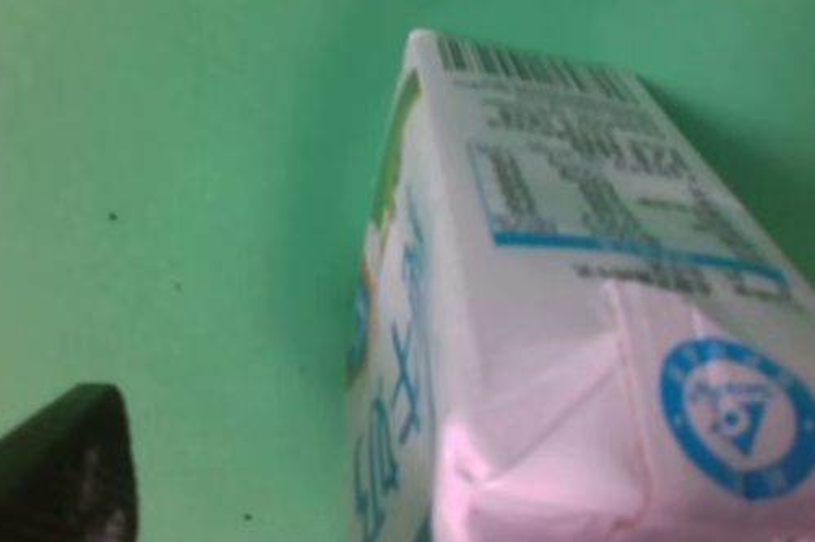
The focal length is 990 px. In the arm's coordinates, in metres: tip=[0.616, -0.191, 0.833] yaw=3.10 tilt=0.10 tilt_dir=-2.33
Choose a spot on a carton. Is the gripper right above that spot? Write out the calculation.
Carton: at (599, 331)
Where the gripper would land: (450, 219)
Error right in the image ≈ 0.005 m
Error up in the image ≈ 0.026 m (measured parallel to the ground, though from here the point appears below the landing spot)
Image right, in the arm's axes = (cos(yaw), sin(yaw)) = (cos(3.10), sin(3.10)) = (-0.999, 0.042)
Image up, in the arm's axes = (-sin(yaw), cos(yaw)) = (-0.042, -0.999)
Move = error right × image right + error up × image up = 0.005 × (-0.999, 0.042) + 0.026 × (-0.042, -0.999) = (-0.006, -0.026) m
Target = tip + move = (0.616, -0.191) + (-0.006, -0.026) = (0.610, -0.217) m
Distance to move = √((-0.006)² + (-0.026)²) = 0.027 m
Lined up (within 0.02 m)? 0.027 ≥ 0.02, so no
